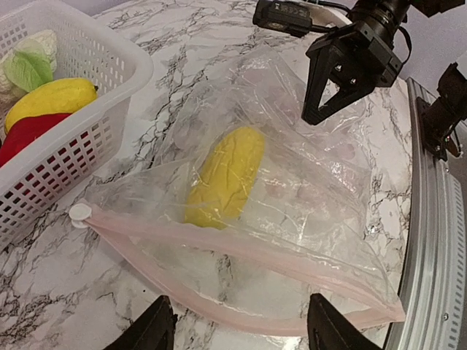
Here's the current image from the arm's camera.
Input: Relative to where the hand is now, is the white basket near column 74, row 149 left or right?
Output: left
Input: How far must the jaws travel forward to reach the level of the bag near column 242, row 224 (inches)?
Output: 5.1 in
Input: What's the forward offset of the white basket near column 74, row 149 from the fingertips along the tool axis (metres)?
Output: 0.091 m
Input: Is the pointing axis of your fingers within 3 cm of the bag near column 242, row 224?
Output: no
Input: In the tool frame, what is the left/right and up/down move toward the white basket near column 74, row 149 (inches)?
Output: left 5.0 in, up 1.7 in
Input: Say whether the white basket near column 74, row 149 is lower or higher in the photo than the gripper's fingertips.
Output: higher
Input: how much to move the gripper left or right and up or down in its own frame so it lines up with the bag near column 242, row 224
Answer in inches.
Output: right 0.1 in, down 1.8 in
